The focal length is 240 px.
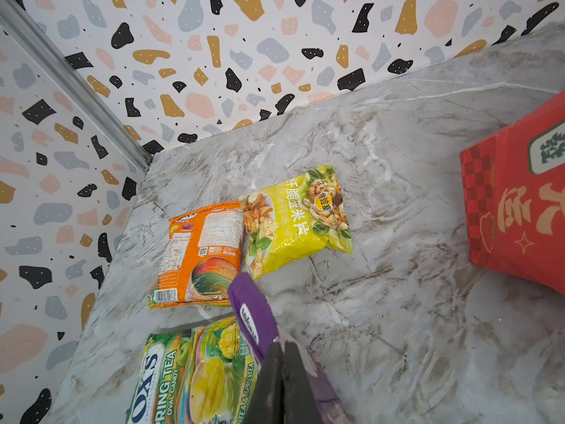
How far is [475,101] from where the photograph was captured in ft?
1.25

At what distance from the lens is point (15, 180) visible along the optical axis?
372 mm

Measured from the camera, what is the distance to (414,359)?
0.21 m

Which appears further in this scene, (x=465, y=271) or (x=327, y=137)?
(x=327, y=137)

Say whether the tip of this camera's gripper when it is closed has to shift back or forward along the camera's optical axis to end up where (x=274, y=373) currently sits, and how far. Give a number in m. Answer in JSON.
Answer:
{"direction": "back", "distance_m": 0.018}

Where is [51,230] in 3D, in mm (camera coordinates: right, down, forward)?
(-384, 29, 398)

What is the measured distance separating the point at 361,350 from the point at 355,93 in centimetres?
44.6

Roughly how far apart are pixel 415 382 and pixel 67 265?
53.1 cm

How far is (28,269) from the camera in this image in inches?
14.11

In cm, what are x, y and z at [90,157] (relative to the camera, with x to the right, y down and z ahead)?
(-39.2, -10.2, 49.6)

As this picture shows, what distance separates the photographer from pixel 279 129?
0.50m

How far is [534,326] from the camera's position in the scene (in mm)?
204

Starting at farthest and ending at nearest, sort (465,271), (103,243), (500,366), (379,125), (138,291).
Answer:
(103,243)
(379,125)
(138,291)
(465,271)
(500,366)

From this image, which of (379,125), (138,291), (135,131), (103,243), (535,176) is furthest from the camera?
(135,131)

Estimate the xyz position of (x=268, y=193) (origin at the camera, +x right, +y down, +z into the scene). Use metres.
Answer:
(-0.020, -0.022, 0.327)

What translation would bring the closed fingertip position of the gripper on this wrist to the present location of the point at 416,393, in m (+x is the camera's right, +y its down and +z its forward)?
(0.117, 0.094, 0.109)

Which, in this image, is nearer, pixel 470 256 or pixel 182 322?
pixel 470 256

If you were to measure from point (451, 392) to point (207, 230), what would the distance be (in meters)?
0.31

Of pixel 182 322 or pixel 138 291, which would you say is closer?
pixel 182 322

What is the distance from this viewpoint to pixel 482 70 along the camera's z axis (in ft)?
1.38

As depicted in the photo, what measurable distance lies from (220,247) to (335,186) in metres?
0.17

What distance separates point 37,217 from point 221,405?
0.41 meters

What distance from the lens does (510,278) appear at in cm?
22.9

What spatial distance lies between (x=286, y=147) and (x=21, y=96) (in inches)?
17.52

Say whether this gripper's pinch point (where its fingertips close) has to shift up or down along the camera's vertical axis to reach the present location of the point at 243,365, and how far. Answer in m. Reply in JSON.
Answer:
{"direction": "down", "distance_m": 0.090}

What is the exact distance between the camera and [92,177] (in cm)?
49.2

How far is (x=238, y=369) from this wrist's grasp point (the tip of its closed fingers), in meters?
0.17
